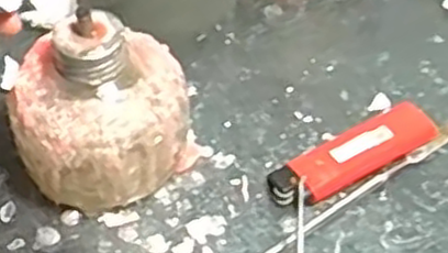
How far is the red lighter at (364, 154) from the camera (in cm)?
34.9
